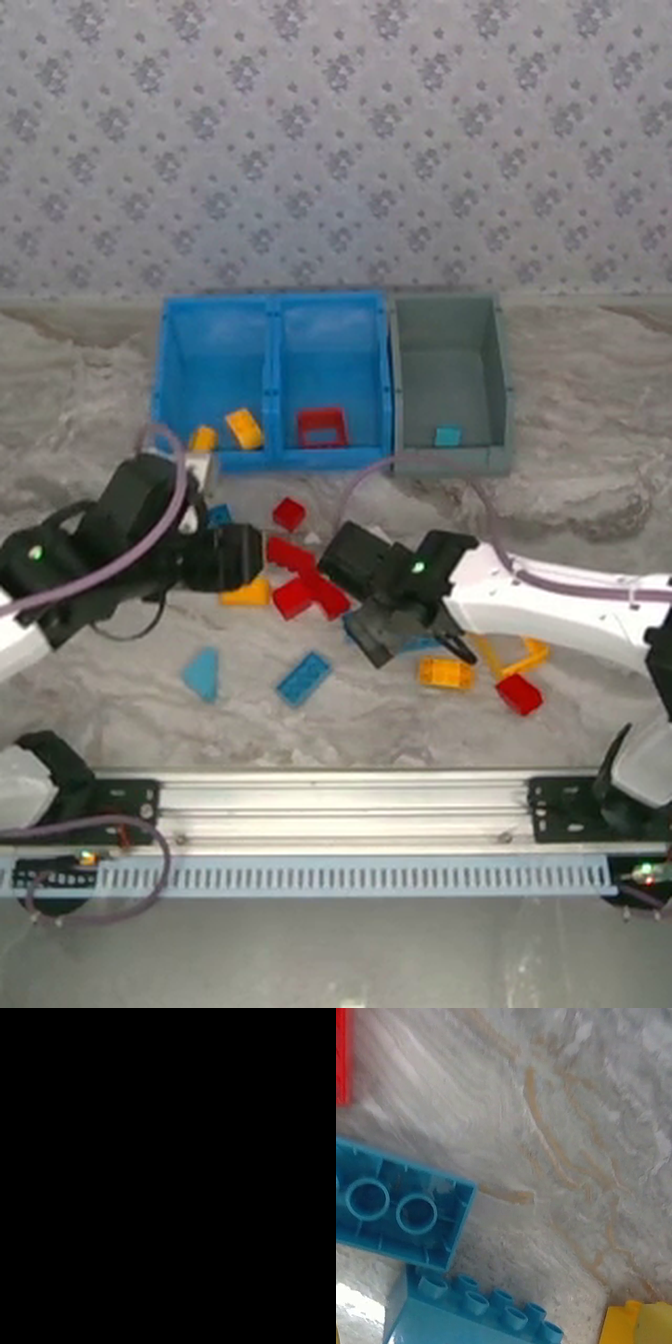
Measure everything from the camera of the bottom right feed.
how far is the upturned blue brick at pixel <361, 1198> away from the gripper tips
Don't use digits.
six centimetres

